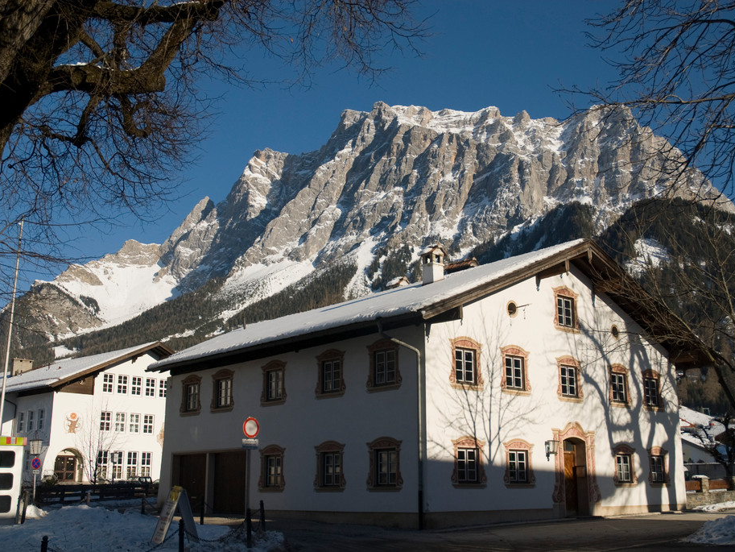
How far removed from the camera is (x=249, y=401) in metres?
28.8

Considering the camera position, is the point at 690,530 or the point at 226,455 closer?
the point at 690,530

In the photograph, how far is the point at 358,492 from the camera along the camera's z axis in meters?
23.6

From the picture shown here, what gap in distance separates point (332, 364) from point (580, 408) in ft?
30.2

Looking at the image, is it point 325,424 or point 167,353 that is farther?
point 167,353

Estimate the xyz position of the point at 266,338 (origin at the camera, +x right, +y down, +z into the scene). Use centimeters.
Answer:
(-363, 225, 2667)

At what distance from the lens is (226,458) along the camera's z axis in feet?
97.0

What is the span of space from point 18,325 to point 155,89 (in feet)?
9.81

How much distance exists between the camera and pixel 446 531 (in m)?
20.6

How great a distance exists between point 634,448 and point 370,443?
38.0 feet

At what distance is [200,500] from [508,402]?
13223 millimetres

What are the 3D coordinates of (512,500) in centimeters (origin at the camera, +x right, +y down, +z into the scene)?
(463, 718, 2381)

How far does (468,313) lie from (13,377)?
4493 centimetres

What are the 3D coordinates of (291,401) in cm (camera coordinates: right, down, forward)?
(-271, 451, 2676)

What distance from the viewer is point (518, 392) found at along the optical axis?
24952 millimetres

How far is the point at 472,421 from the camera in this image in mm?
23348

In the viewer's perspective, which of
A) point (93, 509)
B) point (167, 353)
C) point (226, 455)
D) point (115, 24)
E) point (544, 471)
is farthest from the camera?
point (167, 353)

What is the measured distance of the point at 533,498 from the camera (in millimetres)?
24482

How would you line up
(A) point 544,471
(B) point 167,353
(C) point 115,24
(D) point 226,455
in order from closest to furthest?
1. (C) point 115,24
2. (A) point 544,471
3. (D) point 226,455
4. (B) point 167,353

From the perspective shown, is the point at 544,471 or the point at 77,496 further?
the point at 77,496

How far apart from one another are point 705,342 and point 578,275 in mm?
5303

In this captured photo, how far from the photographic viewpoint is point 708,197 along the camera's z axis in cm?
809

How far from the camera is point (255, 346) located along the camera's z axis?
2712 centimetres
